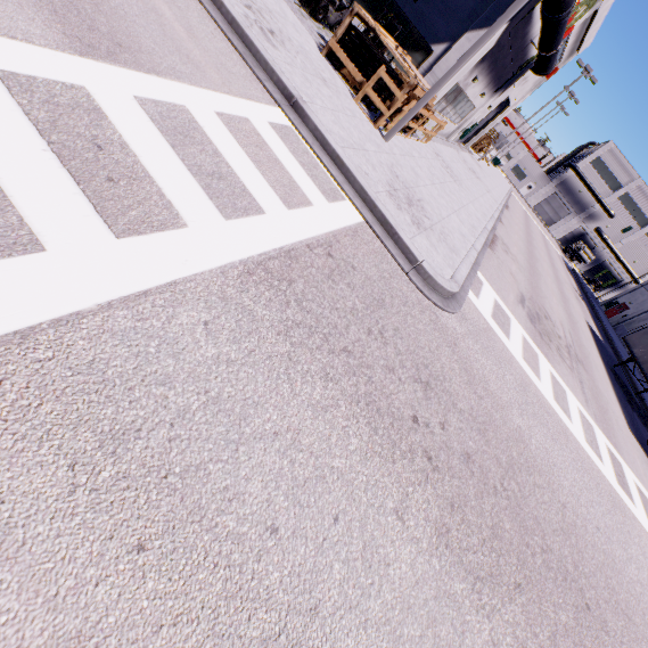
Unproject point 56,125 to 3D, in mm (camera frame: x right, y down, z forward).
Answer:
(-2451, -1814, 3203)

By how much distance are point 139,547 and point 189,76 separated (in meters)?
6.09

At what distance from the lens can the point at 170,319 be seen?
3031 mm

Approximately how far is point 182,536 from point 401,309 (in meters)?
4.90

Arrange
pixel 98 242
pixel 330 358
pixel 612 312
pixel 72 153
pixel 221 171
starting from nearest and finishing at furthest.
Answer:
1. pixel 98 242
2. pixel 72 153
3. pixel 330 358
4. pixel 221 171
5. pixel 612 312

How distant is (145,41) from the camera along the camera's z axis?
5005 mm

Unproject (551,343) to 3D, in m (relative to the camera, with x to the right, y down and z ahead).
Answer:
(8.64, 0.72, 14.24)

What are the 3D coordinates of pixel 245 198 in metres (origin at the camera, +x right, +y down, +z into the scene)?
(-1.05, -1.66, 4.75)

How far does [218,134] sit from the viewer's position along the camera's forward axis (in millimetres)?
5088

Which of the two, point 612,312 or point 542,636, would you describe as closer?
point 542,636

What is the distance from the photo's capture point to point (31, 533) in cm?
183

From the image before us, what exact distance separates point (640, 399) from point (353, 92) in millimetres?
26732

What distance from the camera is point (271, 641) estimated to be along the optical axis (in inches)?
93.3

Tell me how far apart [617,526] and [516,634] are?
6.20m

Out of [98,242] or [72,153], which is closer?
[98,242]

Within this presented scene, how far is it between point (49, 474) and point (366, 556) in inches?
100

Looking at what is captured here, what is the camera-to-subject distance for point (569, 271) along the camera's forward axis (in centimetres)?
4941

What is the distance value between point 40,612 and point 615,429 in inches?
686

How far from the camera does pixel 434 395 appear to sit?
18.3ft

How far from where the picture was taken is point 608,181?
66438 mm

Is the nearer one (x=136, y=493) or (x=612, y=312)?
(x=136, y=493)

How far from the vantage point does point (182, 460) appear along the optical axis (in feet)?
8.31

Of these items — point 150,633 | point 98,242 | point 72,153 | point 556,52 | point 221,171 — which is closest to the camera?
point 150,633
